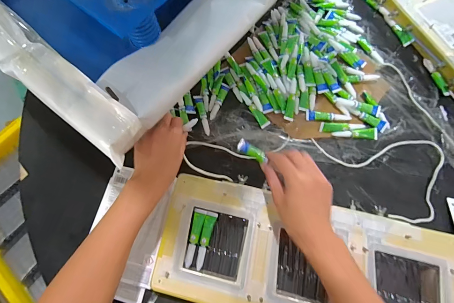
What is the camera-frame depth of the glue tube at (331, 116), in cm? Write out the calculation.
Opposite edges: (305, 115), (350, 116)
Actual size across the line of sight ≈ 8.3 cm
Size in pixels = √((350 − 305)² + (116 − 115)²) = 45 px
Focal length ≈ 260 px
Distance from the camera = focal length × actual size / size in pixels = 260 × 8.3 / 45 = 48.0 cm
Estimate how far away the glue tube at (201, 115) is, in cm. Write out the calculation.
Opposite edges: (197, 95), (208, 136)
Actual size across the line of sight ≈ 8.0 cm
Size in pixels = √((208 − 197)² + (136 − 95)²) = 42 px
Distance from the camera = focal length × actual size / size in pixels = 260 × 8.0 / 42 = 49.5 cm
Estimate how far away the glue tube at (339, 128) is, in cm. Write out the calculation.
Opposite edges: (319, 126), (365, 128)
Actual size across the line of sight ≈ 8.3 cm
Size in pixels = √((365 − 319)² + (128 − 126)²) = 46 px
Distance from the camera = focal length × actual size / size in pixels = 260 × 8.3 / 46 = 46.9 cm
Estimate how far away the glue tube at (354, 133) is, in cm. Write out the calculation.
Opposite edges: (331, 134), (378, 134)
Actual size across the line of sight ≈ 8.6 cm
Size in pixels = 378 − 331 = 47 px
Distance from the camera = focal length × actual size / size in pixels = 260 × 8.6 / 47 = 47.6 cm
